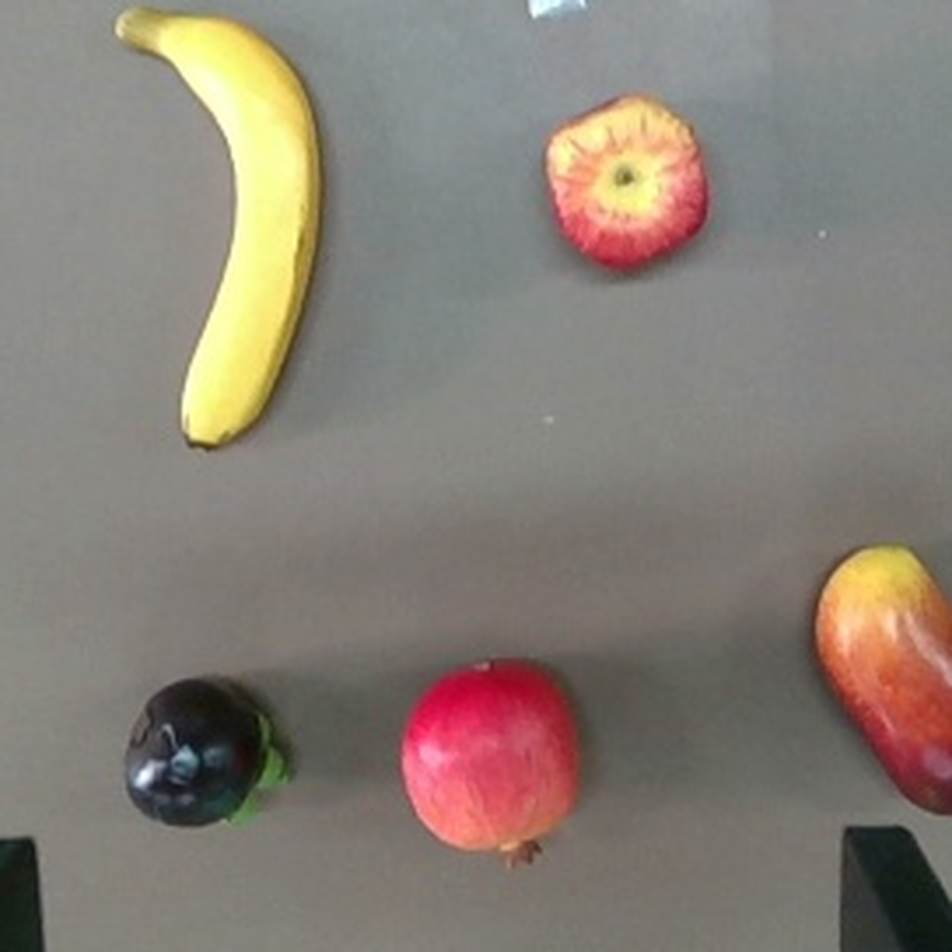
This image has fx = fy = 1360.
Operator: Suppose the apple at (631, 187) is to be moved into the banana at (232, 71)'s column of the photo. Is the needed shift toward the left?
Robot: yes
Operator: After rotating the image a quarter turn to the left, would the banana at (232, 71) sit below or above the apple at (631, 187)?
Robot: below
